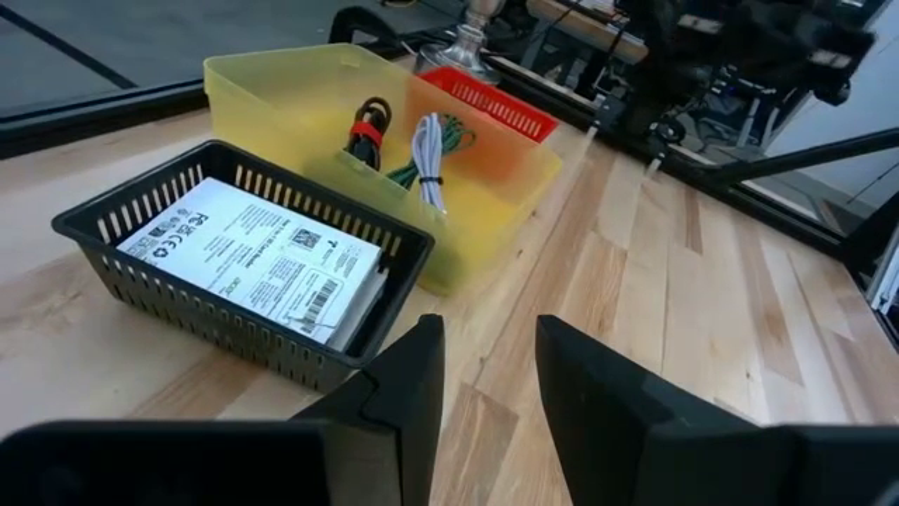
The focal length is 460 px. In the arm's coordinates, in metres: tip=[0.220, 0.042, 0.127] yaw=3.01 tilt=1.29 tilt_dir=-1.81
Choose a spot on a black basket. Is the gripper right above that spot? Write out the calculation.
Black basket: pixel (110, 217)
Where the gripper would land: below the picture
Offset right in the picture ≈ -0.156 m
Offset up in the picture ≈ 0.111 m
Picture right, in the arm's axes = (cos(yaw), sin(yaw)) = (cos(3.01), sin(3.01)) = (-0.991, 0.131)
Picture up, in the arm's axes = (-sin(yaw), cos(yaw)) = (-0.131, -0.991)
Move = offset right × picture right + offset up × picture up = -0.156 × (-0.991, 0.131) + 0.111 × (-0.131, -0.991) = (0.140, -0.130) m
Target = tip + move = (0.220, 0.042) + (0.140, -0.130) = (0.360, -0.088) m
Distance to move = √(0.140² + (-0.130)²) = 0.191 m
Lined up (within 0.02 m)? 0.191 ≥ 0.02, so no
